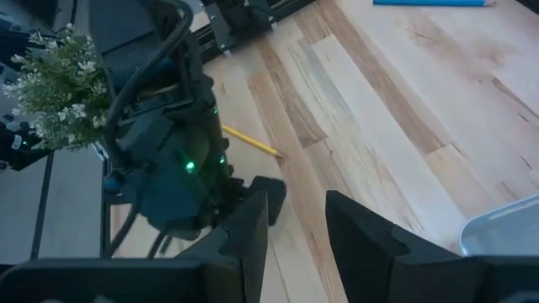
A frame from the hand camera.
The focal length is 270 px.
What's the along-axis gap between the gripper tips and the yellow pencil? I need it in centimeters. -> 35.3 cm.
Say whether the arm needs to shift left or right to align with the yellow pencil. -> Left.
